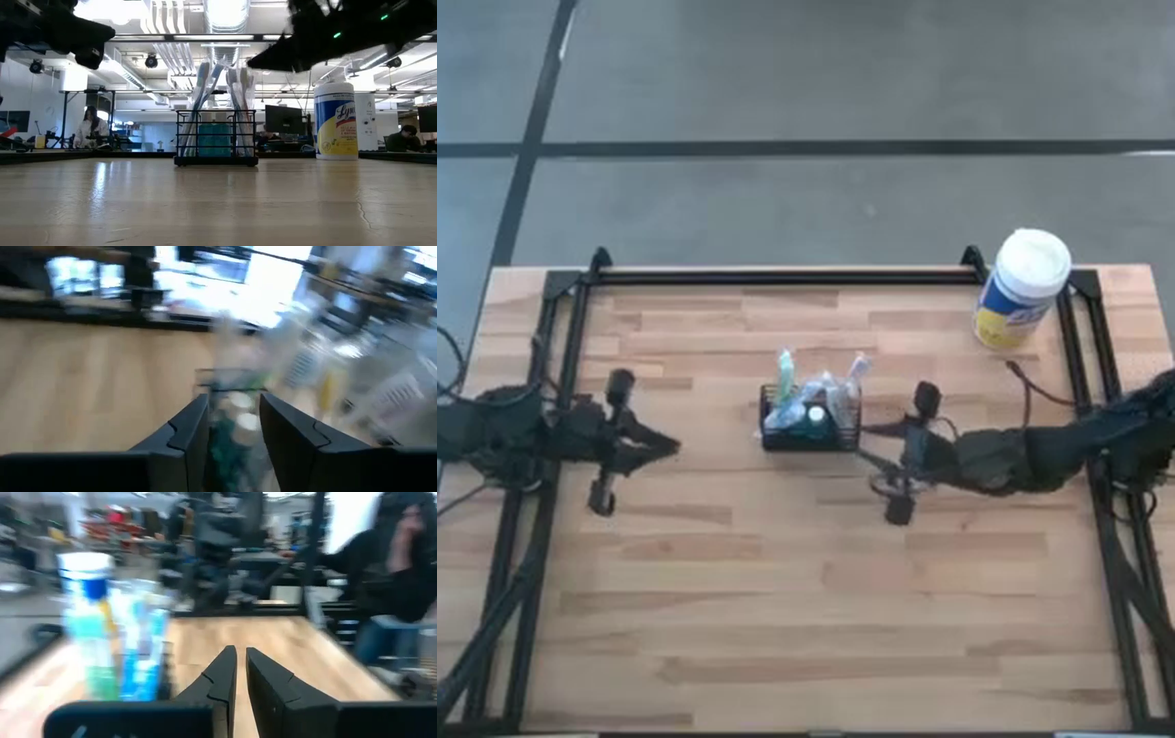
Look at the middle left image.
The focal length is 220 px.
The along-axis distance from the fingertips to the blurred caddy at pixel [232, 406] works out to 9.0 cm.
